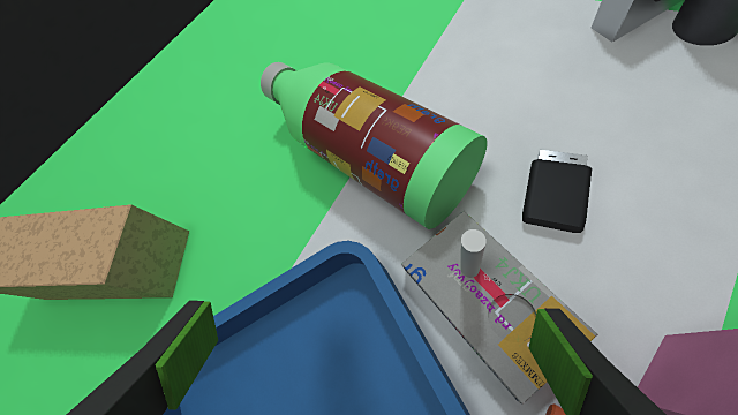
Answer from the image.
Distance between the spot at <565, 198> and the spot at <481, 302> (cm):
8.1 cm
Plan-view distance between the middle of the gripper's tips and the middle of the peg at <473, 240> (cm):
5.1 cm
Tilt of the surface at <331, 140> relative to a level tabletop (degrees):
51°
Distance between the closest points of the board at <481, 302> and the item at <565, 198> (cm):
2.5 cm
